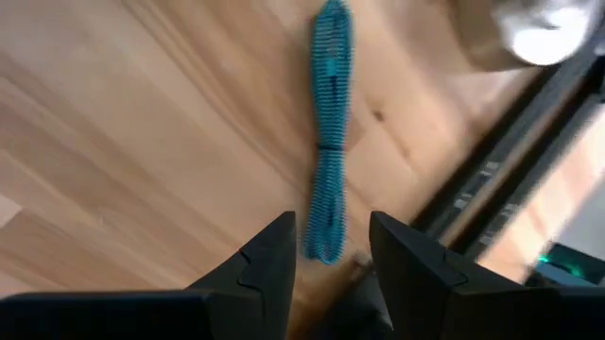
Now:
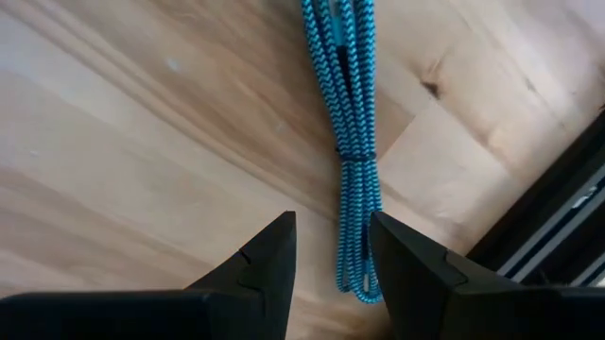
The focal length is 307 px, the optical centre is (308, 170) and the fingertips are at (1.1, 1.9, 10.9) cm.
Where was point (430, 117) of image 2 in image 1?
[376, 134]
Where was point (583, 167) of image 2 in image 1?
[465, 182]
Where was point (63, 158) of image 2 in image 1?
[127, 113]
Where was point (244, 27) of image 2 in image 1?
[274, 55]
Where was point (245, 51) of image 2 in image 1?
[271, 68]
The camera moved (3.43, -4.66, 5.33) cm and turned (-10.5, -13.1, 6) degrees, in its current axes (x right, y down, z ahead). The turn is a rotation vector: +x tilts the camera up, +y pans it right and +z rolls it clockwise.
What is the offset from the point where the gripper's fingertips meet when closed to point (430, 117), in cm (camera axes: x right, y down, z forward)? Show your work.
Match in image 1: (376, 134)
Lens distortion: small
Corrected for the turn = (376, 134) rotated by (10.5, 13.1, -6) degrees = (452, 57)
Parallax in y = 57 - 117 = -60 px
Pixels from centre = 57 - 170 = -113 px
Depth = (focal length · move down - pixels from centre · move ahead) / parallax = (307 · (-4.66) - (-113) · 5.33) / (-60) = (-1430.62 - (-602.29)) / (-60) = -828.33 / (-60) = 13.8 cm
Right of the camera = (x - centre x) · depth / focal length = (430 - 308) · 13.8 / 307 = 5.5 cm
Down from the camera = (y - centre y) · depth / focal length = (117 - 170) · 13.8 / 307 = -2.4 cm
From the fingertips = (right, down, depth) - fingertips = (5.5, -2.4, 13.8) - (1.1, 1.9, 10.9) = (4.4, -4.3, 2.9) cm
Would the fingertips close on that exact spot? no
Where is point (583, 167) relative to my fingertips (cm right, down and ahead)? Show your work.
Match in image 1: (465, 182)
Lens distortion: small
Corrected for the turn = (465, 182) rotated by (10.5, 13.1, -6) degrees = (568, 99)
Parallax in y = 99 - 167 = -68 px
Pixels from centre = 99 - 170 = -71 px
Depth = (focal length · move down - pixels from centre · move ahead) / parallax = (307 · (-4.66) - (-71) · 5.33) / (-68) = (-1430.62 - (-378.43)) / (-68) = -1052.19 / (-68) = 15.5 cm
Right of the camera ≈ 14.1 cm
Down from the camera ≈ -0.1 cm
From the fingertips = (right, down, depth) - fingertips = (14.1, -0.1, 15.5) - (1.1, 1.9, 10.9) = (13.0, -2.0, 4.6) cm
Would the fingertips close on that exact spot? no
